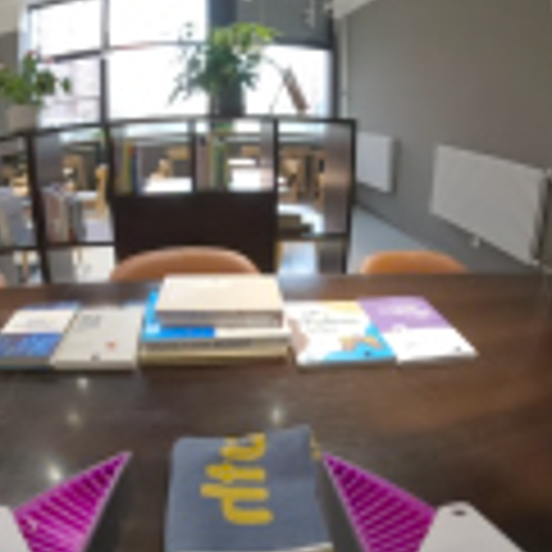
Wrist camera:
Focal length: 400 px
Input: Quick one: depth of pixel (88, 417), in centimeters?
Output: 52.0 cm.
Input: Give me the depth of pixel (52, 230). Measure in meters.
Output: 1.677 m.
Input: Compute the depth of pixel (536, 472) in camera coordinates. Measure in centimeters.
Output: 43.9 cm.
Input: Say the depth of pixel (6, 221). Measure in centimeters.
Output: 165.0 cm.
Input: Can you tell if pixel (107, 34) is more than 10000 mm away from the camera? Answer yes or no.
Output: No.
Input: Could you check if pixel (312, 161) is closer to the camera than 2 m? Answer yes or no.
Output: No.
